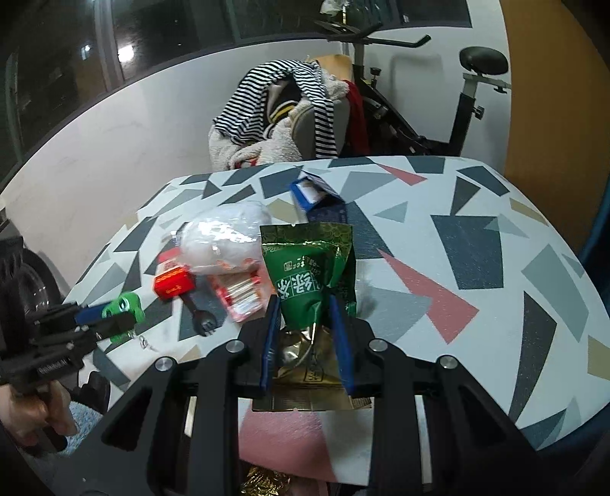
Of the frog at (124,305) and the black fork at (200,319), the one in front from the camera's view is the frog.
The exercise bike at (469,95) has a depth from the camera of 56.0 cm.
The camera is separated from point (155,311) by 26.0 cm.
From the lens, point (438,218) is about 29.7 cm away.
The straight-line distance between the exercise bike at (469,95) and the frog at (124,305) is 103.9 cm.
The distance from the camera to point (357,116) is 82.2 cm.
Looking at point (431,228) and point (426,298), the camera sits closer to point (426,298).
